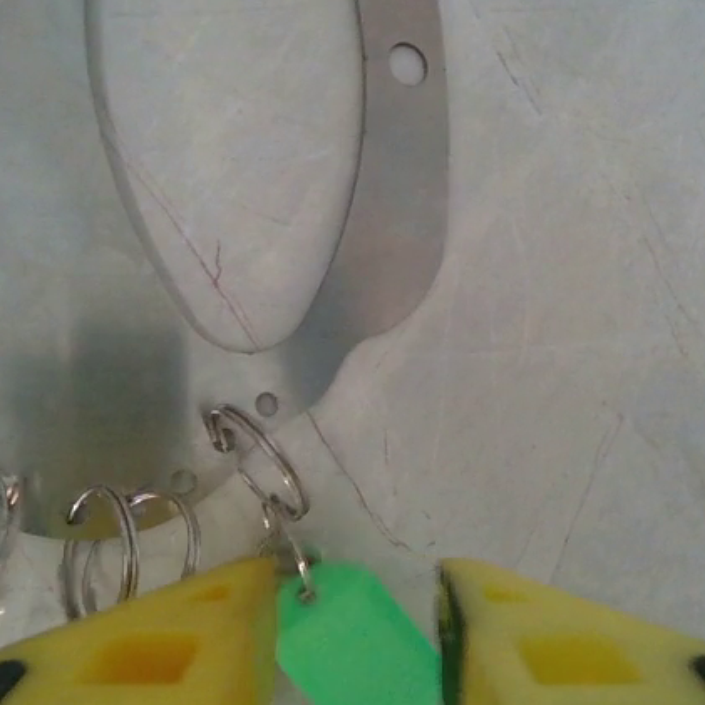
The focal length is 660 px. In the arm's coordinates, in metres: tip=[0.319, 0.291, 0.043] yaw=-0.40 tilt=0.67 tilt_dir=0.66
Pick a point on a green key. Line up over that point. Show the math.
Green key: at (352, 652)
Going straight down, the gripper lands at: (317, 567)
Error right in the image ≈ 0.004 m
Error up in the image ≈ -0.012 m
Image right, in the arm's axes = (cos(yaw), sin(yaw)) = (cos(-0.40), sin(-0.40)) = (0.921, -0.389)
Image up, in the arm's axes = (-sin(yaw), cos(yaw)) = (0.389, 0.921)
Move = error right · image right + error up · image up = 0.004 · (0.921, -0.389) + (-0.012) · (0.389, 0.921) = (-0.001, -0.013) m
Goal = tip + move = (0.319, 0.291) + (-0.001, -0.013) = (0.318, 0.278) m
Distance to move = √((-0.001)² + (-0.013)²) = 0.013 m
Lined up to begin with (within 0.02 m)? 0.013 < 0.02, so yes
